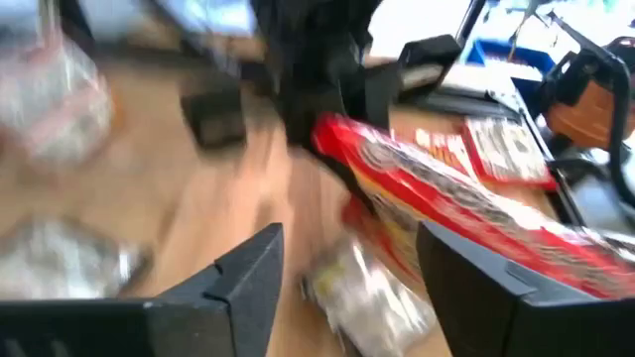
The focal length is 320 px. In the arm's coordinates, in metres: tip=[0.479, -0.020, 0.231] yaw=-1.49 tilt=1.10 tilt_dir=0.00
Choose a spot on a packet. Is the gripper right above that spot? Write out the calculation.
Packet: pixel (418, 189)
Spot straight below the gripper: below the image
Gap right in the image ≈ 0.028 m
Gap up in the image ≈ 0.025 m
Image right, in the arm's axes = (cos(yaw), sin(yaw)) = (cos(-1.49), sin(-1.49)) = (0.081, -0.997)
Image up, in the arm's axes = (-sin(yaw), cos(yaw)) = (0.997, 0.081)
Move = gap right * image right + gap up * image up = 0.028 * (0.081, -0.997) + 0.025 * (0.997, 0.081) = (0.027, -0.026) m
Target = tip + move = (0.479, -0.020) + (0.027, -0.026) = (0.506, -0.046) m
Distance to move = sqrt(0.027^2 + (-0.026)^2) = 0.037 m
Lined up (within 0.02 m)? 0.037 >= 0.02, so no
